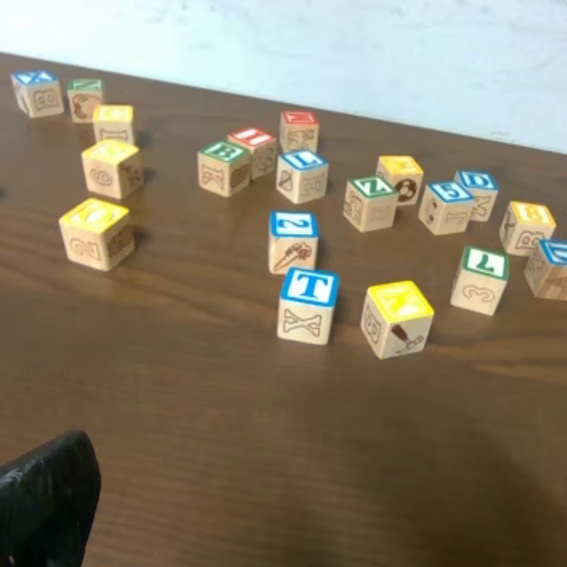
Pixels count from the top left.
To centre the yellow cube at (x=397, y=307) in view, should the wrist camera pan left or right? -> right
Is this statement true or false: the yellow cube at (x=397, y=307) is not to the right of the blue-lettered wooden cube at (x=307, y=289)? -> false
